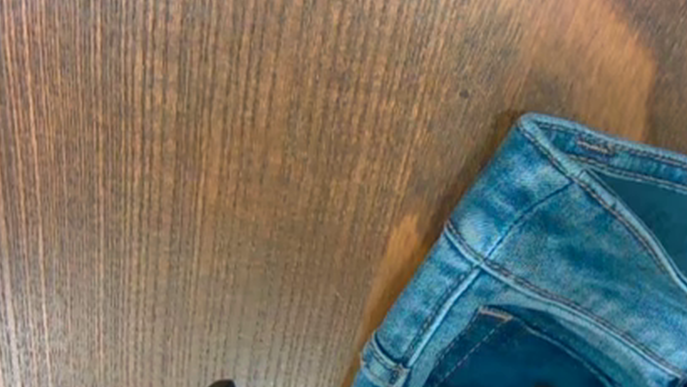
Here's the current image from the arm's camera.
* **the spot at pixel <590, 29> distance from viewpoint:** 14 centimeters
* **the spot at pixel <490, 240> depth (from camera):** 16 centimeters
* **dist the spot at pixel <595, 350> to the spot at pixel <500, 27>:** 11 centimeters
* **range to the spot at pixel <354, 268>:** 17 centimeters
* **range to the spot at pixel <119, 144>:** 15 centimeters
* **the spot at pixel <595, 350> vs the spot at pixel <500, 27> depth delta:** 3 centimeters
